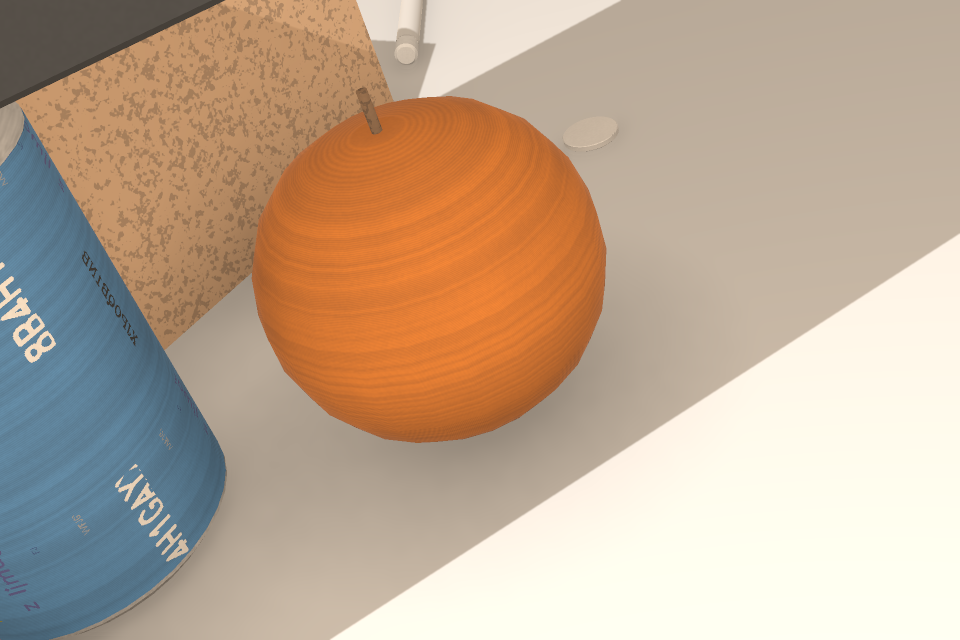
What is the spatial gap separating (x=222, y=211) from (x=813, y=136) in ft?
0.592

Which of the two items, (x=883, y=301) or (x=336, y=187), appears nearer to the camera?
(x=336, y=187)

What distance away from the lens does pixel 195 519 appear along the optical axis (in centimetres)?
27.4

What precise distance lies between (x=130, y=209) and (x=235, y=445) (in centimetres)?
7.9

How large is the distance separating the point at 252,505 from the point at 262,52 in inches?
5.87

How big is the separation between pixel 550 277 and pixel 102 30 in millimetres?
132

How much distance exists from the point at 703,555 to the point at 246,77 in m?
0.209

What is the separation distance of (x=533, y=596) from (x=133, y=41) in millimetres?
150

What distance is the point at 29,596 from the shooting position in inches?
10.04

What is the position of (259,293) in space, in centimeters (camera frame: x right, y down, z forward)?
(-4.9, -0.6, 25.9)

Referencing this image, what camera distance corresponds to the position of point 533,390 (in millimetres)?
256

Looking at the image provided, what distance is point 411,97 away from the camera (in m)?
0.441

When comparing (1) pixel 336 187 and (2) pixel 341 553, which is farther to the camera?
(2) pixel 341 553

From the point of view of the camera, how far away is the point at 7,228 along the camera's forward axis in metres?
0.224

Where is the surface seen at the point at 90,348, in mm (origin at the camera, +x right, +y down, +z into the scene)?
(-82, 6, 244)

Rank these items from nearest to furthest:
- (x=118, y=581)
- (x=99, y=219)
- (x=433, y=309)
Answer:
1. (x=433, y=309)
2. (x=118, y=581)
3. (x=99, y=219)

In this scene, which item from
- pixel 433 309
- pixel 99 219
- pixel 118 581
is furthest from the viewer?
pixel 99 219

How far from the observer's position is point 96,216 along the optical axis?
1.072 feet

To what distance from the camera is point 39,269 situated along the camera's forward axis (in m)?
0.231

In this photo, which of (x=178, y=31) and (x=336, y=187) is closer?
(x=336, y=187)

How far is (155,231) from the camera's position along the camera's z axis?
0.343 meters

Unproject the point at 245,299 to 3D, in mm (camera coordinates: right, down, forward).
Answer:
(-73, -6, 363)

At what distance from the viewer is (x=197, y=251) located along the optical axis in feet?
1.168
